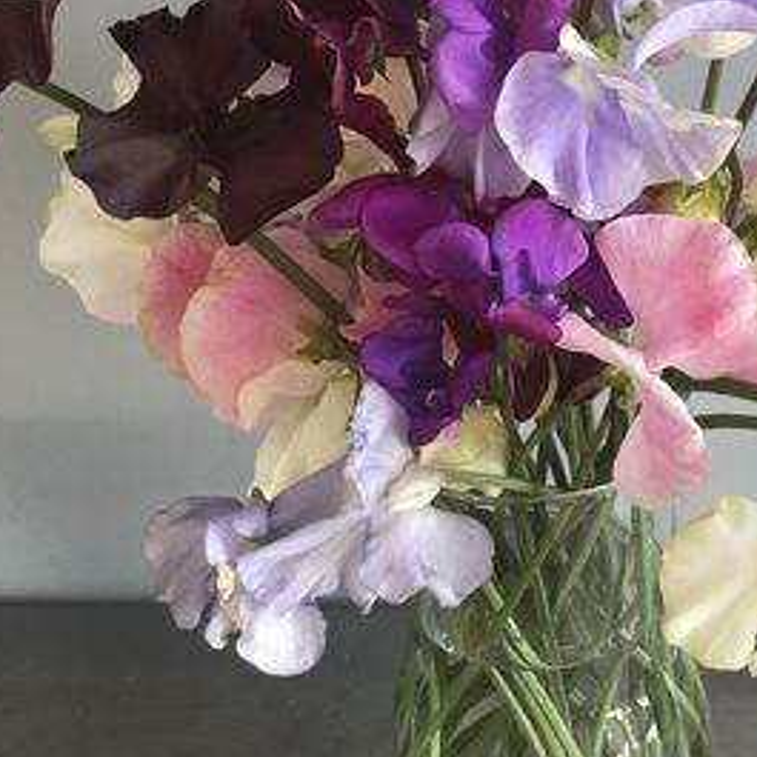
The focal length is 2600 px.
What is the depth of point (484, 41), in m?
0.469
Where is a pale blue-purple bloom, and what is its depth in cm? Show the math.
Pixel: (315, 547)
Opposite edges: (161, 598), (478, 521)
Size in pixels = √((478 − 161)² + (598 − 521)²) = 326 px
Real size ≈ 6.4 cm
Distance = focal length × real size ÷ size in pixels = 2600 × 6.4 ÷ 326 = 51.0 cm
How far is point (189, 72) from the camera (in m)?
0.495
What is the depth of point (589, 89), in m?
0.465
